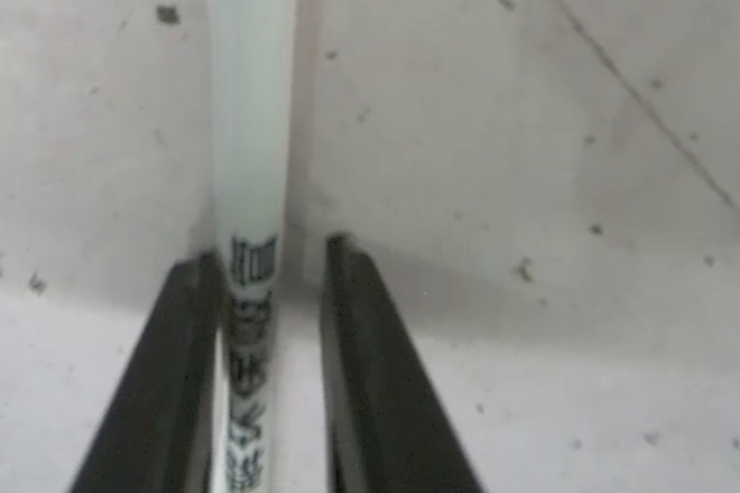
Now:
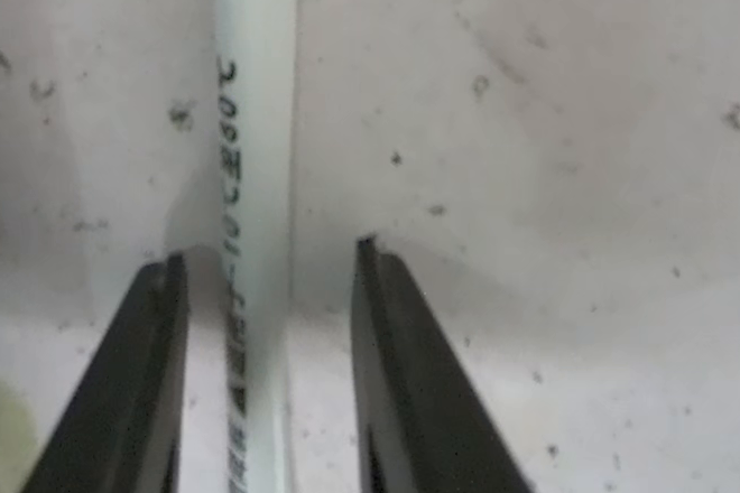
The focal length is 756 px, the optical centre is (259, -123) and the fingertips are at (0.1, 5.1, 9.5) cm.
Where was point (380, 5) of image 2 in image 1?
[167, 167]
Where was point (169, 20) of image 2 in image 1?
out of view
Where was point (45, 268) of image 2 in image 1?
out of view
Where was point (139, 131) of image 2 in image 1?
out of view
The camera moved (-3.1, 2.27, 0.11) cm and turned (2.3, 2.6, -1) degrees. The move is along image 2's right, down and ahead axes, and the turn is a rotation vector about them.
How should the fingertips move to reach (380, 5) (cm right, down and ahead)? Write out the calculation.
Match in image 1: (167, 167)
Lens distortion: small
Without the rotation = (167, 167) rotated by (-2.3, -2.6, 1) degrees = (125, 203)
Parallax in x = 125 - 380 = -255 px
Pixels from centre = 125 - 259 = -134 px
Depth = (focal length * move right - pixels from centre * move ahead) / parallax = (756 * (-3.1) - (-134) * 0.11) / (-255) = (-2343.6 - (-14.74)) / (-255) = -2328.86 / (-255) = 9.1 cm
Right of the camera ~ 1.5 cm
Down from the camera ~ 1.4 cm
From the fingertips = (right, down, depth) - fingertips = (1.5, 1.4, 9.1) - (0.1, 5.1, 9.5) = (1.4, -3.7, -0.4) cm
Between the fingers? no
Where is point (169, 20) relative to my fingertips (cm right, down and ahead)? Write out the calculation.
Match in image 1: out of view, so can't triangulate
Depth ~ 9.1 cm
Right of the camera = (x - centre x) * depth / focal length = (169 - 259) * 9.1 / 756 = -1.1 cm
Down from the camera = (y - centre y) * depth / focal length = (20 - (-123)) * 9.1 / 756 = 1.7 cm
From the fingertips = (right, down, depth) - fingertips = (-1.1, 1.7, 9.1) - (0.1, 5.1, 9.5) = (-1.2, -3.4, -0.4) cm
Between the fingers? no
